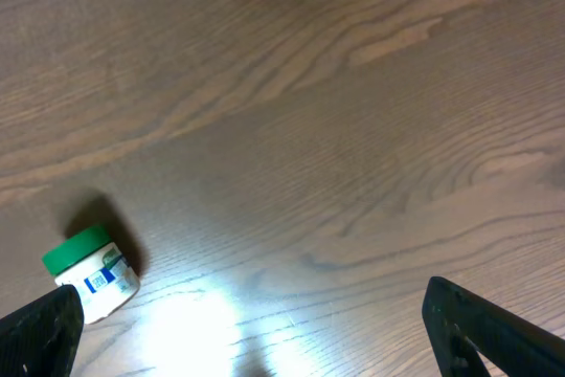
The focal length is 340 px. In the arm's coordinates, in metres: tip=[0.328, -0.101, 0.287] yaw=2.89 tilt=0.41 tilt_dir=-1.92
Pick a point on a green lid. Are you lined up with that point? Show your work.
Green lid: pixel (92, 239)
Spot straight below the gripper: (237, 211)
Gap right in the picture ≈ -0.146 m
Gap up in the picture ≈ -0.023 m
Picture right, in the arm's axes = (cos(yaw), sin(yaw)) = (cos(2.89), sin(2.89)) = (-0.969, 0.249)
Picture up, in the arm's axes = (-sin(yaw), cos(yaw)) = (-0.249, -0.969)
Move = gap right · picture right + gap up · picture up = -0.146 · (-0.969, 0.249) + (-0.023) · (-0.249, -0.969) = (0.147, -0.014) m
Goal = tip + move = (0.328, -0.101) + (0.147, -0.014) = (0.475, -0.115) m
Length of the move = √(0.147² + (-0.014)²) = 0.148 m
Lined up (within 0.02 m)? 0.148 ≥ 0.02, so no
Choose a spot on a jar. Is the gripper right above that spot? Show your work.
Jar: pixel (87, 265)
Spot straight below the gripper: (237, 211)
Gap right in the picture ≈ -0.144 m
Gap up in the picture ≈ -0.044 m
Picture right, in the arm's axes = (cos(yaw), sin(yaw)) = (cos(2.89), sin(2.89)) = (-0.969, 0.249)
Picture up, in the arm's axes = (-sin(yaw), cos(yaw)) = (-0.249, -0.969)
Move = gap right · picture right + gap up · picture up = -0.144 · (-0.969, 0.249) + (-0.044) · (-0.249, -0.969) = (0.150, 0.007) m
Goal = tip + move = (0.328, -0.101) + (0.150, 0.007) = (0.478, -0.094) m
Length of the move = √(0.150² + 0.007²) = 0.150 m
Lined up (within 0.02 m)? 0.150 ≥ 0.02, so no
